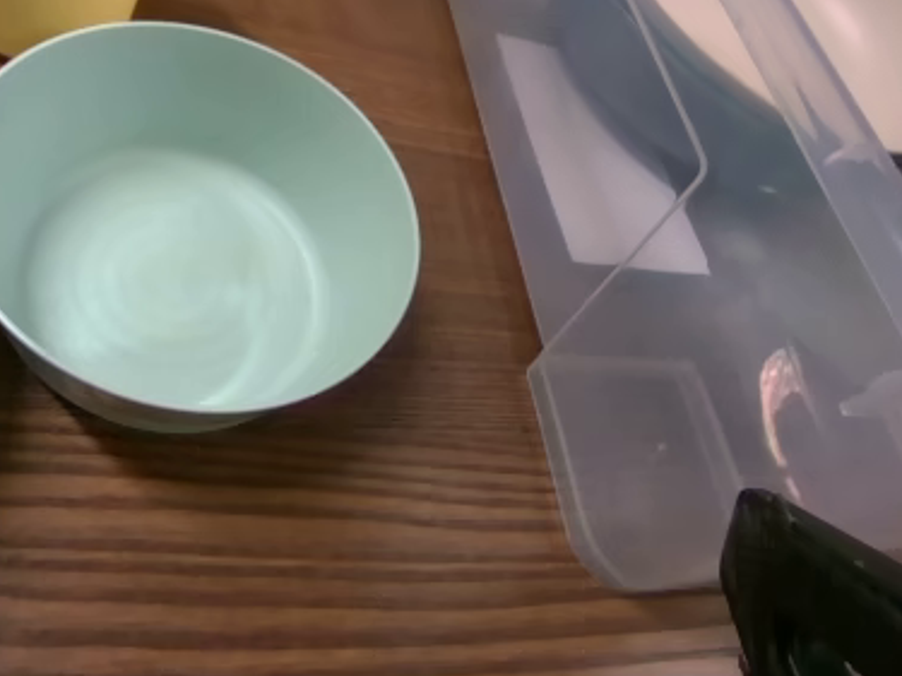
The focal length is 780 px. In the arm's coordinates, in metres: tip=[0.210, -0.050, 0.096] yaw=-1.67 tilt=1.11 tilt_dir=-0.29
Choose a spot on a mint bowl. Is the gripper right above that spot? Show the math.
Mint bowl: at (181, 251)
Where the gripper would land: (184, 654)
Error right in the picture ≈ -0.016 m
Error up in the picture ≈ 0.107 m
Picture right, in the arm's axes = (cos(yaw), sin(yaw)) = (cos(-1.67), sin(-1.67)) = (-0.099, -0.995)
Picture up, in the arm's axes = (-sin(yaw), cos(yaw)) = (0.995, -0.099)
Move = error right × picture right + error up × picture up = -0.016 × (-0.099, -0.995) + 0.107 × (0.995, -0.099) = (0.108, 0.005) m
Goal = tip + move = (0.210, -0.050) + (0.108, 0.005) = (0.318, -0.045) m
Distance to move = √(0.108² + 0.005²) = 0.108 m
Lined up (within 0.02 m)? 0.108 ≥ 0.02, so no
